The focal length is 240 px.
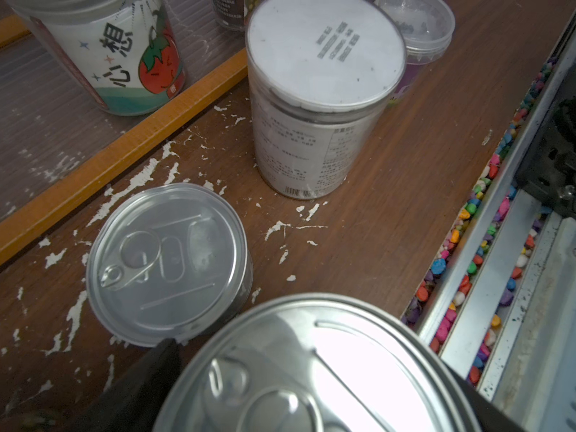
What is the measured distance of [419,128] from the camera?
23.7cm

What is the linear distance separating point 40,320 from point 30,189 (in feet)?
0.307

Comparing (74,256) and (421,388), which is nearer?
(421,388)

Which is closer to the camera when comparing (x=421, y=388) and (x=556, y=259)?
(x=421, y=388)

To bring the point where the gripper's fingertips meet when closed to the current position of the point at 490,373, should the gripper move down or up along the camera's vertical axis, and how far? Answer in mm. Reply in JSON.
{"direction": "down", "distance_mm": 53}

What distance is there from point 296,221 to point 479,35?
1.056ft

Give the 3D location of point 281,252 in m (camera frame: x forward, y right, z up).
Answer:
(0.186, -0.005, -0.026)

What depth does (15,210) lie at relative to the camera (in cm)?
17.8

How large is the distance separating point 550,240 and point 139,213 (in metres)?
0.311

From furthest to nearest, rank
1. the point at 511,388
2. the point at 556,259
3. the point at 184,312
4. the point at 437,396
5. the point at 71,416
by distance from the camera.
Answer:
the point at 556,259 > the point at 511,388 > the point at 71,416 > the point at 184,312 > the point at 437,396

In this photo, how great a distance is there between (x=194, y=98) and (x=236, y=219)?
126 millimetres

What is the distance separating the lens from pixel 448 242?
206 mm

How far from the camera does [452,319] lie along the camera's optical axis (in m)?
0.182

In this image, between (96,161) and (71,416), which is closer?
(71,416)

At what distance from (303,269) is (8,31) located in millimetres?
341

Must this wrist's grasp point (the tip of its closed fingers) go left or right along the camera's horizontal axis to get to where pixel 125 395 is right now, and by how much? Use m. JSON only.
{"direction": "left", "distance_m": 0.044}

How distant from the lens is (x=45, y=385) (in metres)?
0.147

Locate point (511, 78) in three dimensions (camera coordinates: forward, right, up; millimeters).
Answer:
(272, 251, 145)

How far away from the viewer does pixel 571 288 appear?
19.2 cm

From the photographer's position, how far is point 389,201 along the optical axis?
208 millimetres

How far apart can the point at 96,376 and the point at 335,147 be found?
19.7 cm

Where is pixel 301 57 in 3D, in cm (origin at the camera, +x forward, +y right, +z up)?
(11.9, 0.7, 7.3)

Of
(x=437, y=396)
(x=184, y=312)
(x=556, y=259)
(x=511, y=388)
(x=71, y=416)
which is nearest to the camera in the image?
(x=437, y=396)

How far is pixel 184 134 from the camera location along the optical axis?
21.3cm

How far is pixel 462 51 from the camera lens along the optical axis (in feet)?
0.919

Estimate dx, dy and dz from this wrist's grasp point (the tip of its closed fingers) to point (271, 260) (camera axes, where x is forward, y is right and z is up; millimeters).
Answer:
(87, -12, 18)

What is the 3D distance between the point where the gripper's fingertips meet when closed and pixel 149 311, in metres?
0.066
